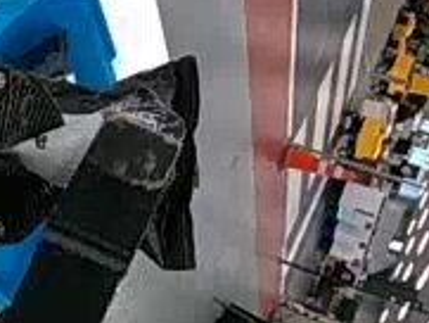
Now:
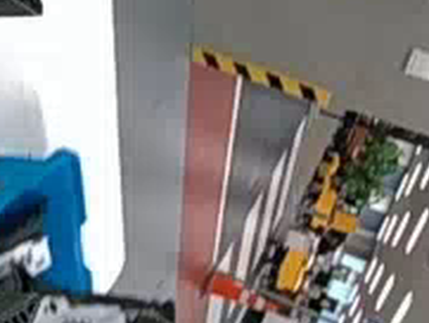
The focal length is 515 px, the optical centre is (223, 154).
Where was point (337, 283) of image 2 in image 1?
[418, 150]
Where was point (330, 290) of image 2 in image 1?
[411, 158]
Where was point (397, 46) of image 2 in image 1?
out of view
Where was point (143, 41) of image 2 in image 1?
out of view
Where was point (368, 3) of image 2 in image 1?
out of view
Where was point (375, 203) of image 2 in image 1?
out of view
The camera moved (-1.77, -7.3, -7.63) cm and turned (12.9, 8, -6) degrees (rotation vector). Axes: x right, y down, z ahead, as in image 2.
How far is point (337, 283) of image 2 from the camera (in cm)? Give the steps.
Match in image 1: (418, 150)
Lens distortion: small
Corrected for the turn = (418, 150) rotated by (-12.9, -8, 6) degrees = (337, 282)
Disparity in y = 282 - 283 = -1 px, too small to triangulate
Depth by eye ~ 1034.4 cm
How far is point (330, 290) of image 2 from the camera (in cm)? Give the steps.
Match in image 1: (411, 158)
Lens distortion: small
Corrected for the turn = (411, 158) rotated by (-12.9, -8, 6) degrees = (330, 290)
Disparity in x = 330 - 330 = 0 px, too small to triangulate
Depth by eye ~ 1026.5 cm
